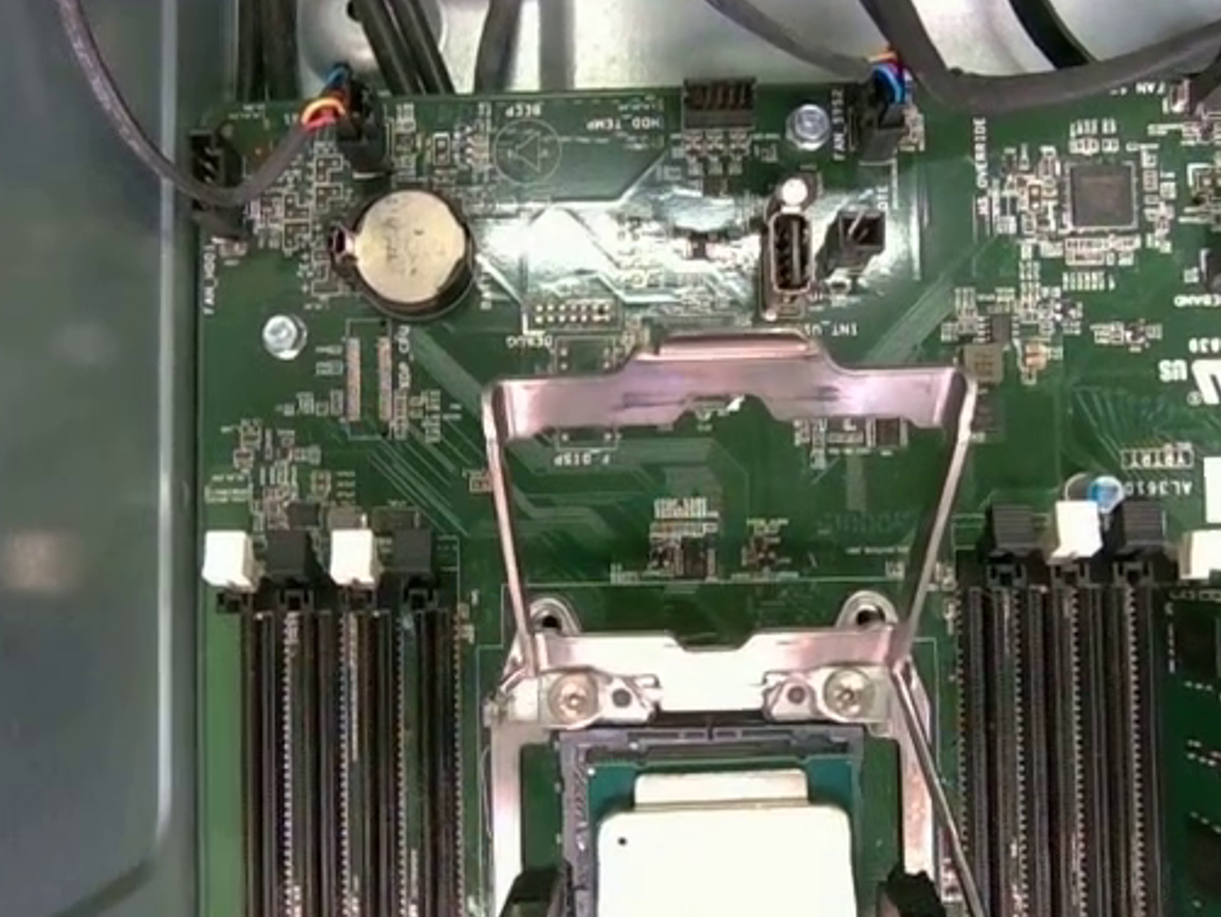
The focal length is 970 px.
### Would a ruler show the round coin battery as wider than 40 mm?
no

